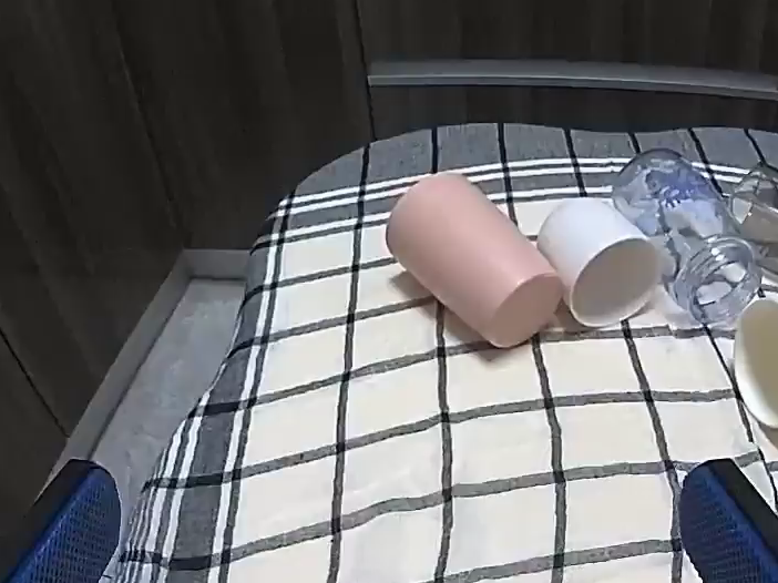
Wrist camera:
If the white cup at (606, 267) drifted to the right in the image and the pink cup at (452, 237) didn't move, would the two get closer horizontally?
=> no
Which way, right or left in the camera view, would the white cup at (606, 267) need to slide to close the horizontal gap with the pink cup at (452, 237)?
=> left
